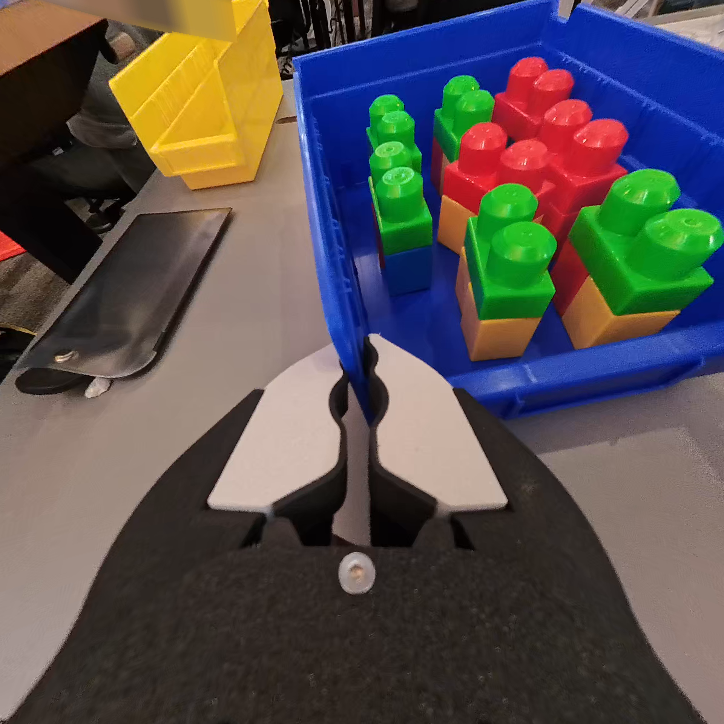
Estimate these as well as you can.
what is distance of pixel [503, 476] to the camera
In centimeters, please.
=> 6.9
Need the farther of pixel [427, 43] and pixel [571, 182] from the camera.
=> pixel [427, 43]
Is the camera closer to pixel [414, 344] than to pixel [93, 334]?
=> Yes
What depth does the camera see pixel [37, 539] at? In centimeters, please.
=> 17.3
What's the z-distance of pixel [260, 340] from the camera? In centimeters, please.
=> 22.8
